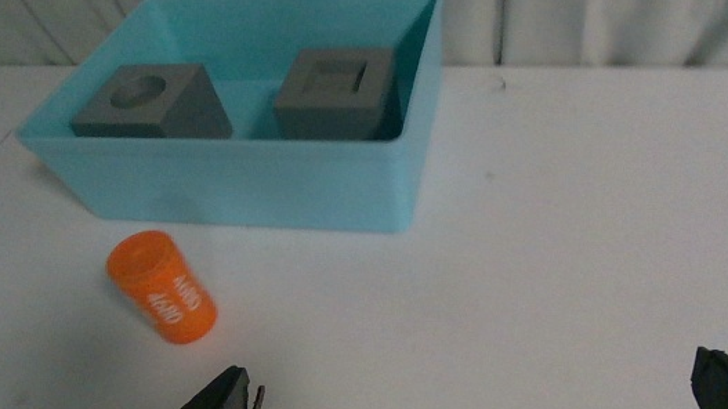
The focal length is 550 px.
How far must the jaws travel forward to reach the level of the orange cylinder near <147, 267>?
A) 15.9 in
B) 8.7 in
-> B) 8.7 in
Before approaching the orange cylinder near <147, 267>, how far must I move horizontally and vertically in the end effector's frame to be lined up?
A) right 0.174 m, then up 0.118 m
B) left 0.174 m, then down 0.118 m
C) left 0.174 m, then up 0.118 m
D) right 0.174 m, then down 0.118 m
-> B) left 0.174 m, then down 0.118 m
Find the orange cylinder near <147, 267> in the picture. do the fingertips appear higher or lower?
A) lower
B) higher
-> A) lower
